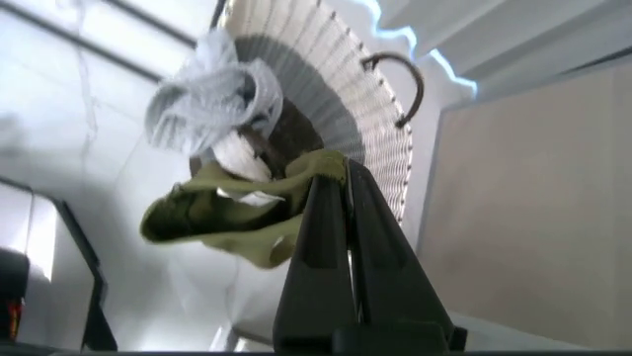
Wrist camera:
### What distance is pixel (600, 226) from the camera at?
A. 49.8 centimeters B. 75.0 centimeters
B. 75.0 centimeters

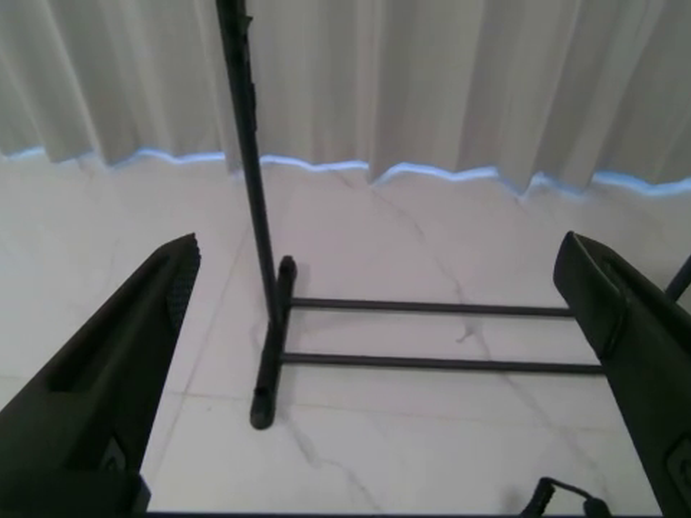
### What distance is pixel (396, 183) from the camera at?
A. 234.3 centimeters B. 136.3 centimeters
B. 136.3 centimeters

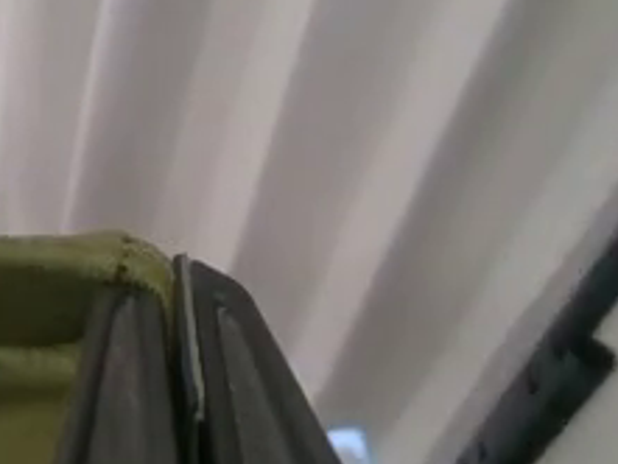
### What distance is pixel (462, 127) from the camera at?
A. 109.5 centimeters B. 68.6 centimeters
A. 109.5 centimeters

